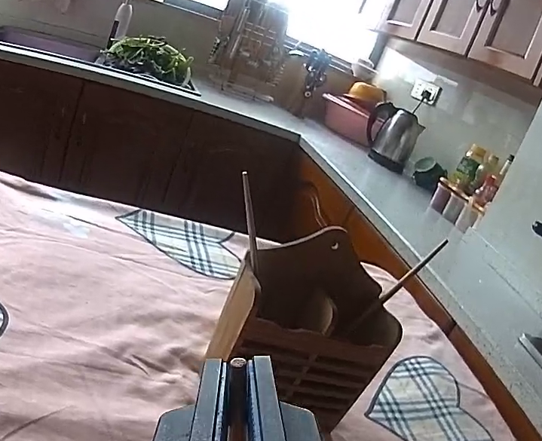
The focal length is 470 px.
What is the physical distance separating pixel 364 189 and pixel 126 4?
3.685ft

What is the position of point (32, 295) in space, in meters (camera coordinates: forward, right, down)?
(0.425, -0.242, 0.074)

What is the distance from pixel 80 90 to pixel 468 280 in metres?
1.161

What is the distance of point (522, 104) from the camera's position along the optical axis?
135.1cm

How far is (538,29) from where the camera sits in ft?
3.287

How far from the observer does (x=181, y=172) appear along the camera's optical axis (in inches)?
58.42

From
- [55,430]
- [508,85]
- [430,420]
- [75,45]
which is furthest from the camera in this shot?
[75,45]

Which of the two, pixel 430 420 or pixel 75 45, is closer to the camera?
pixel 430 420

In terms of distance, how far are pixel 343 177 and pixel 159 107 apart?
593 millimetres

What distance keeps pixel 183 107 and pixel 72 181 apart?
42.9cm

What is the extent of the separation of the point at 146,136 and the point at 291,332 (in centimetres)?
116.1

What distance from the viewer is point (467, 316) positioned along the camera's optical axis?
2.396ft

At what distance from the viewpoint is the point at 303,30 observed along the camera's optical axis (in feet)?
6.872

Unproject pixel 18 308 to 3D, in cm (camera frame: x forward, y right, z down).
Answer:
(40.0, -24.5, 8.4)

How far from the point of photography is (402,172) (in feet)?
5.617

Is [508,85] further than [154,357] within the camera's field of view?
Yes

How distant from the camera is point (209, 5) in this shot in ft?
6.282

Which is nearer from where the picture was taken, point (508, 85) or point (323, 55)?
point (508, 85)

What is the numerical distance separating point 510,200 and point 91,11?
1607mm

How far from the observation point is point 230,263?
66.1cm

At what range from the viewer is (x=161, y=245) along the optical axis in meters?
0.625

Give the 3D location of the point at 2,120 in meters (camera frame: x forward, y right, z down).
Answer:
(1.236, -0.813, -0.322)

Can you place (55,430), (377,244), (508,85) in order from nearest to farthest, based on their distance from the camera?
1. (55,430)
2. (377,244)
3. (508,85)
